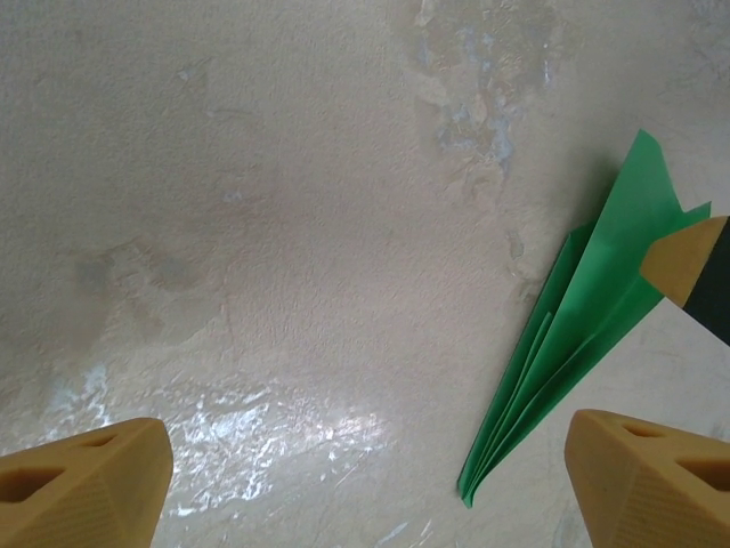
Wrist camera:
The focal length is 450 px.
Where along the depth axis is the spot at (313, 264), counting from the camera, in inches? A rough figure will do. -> Close to 6 inches.
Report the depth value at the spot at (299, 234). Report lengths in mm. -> Somewhere near 147 millimeters.
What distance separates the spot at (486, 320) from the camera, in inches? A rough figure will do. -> It's roughly 8 inches from the lens.
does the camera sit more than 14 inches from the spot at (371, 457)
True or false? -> False.
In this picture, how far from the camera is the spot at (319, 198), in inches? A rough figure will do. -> Estimated at 6 inches.
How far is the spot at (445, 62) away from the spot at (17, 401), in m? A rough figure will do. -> 0.18 meters
